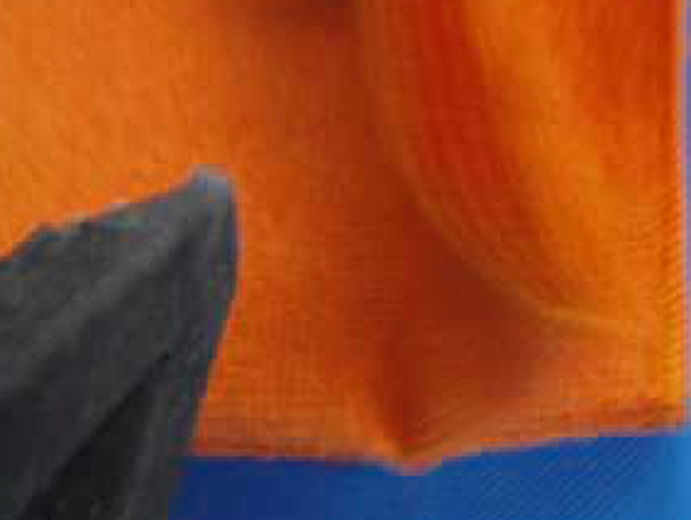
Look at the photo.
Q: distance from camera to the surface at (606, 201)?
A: 9.6 inches
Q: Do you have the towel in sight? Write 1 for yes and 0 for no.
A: 1
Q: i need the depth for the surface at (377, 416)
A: 9.4 inches
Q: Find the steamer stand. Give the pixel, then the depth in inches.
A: This photo doesn't show any steamer stand.
